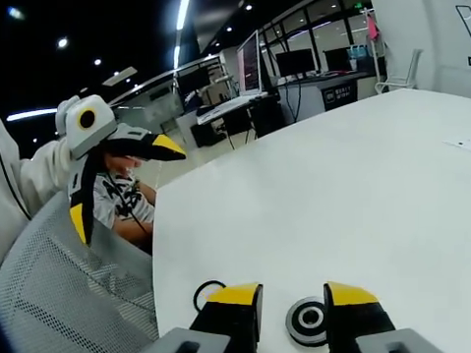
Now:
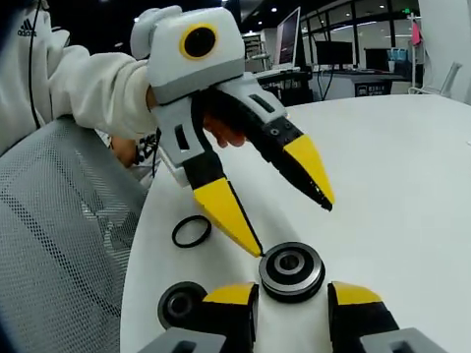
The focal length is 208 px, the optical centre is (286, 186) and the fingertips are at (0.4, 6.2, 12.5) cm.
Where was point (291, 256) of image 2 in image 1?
[312, 311]
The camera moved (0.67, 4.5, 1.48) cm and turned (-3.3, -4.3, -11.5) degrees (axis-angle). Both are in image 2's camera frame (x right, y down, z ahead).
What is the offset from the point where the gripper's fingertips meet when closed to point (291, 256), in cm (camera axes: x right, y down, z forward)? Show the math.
Match in image 1: (312, 311)
Lens distortion: too large to triangulate
Estimated depth ≈ 13.3 cm
Right of the camera = (x − centre x) × depth ÷ focal length = (291 − 286) × 13.3 ÷ 208 = 0.3 cm
Down from the camera = (y − centre y) × depth ÷ focal length = (256 − 186) × 13.3 ÷ 208 = 4.5 cm
Offset = (right, down, depth) − fingertips = (0.3, 4.5, 13.3) − (0.4, 6.2, 12.5) = (-0.1, -1.7, 0.8) cm
Is that point where the fingertips would close? maybe
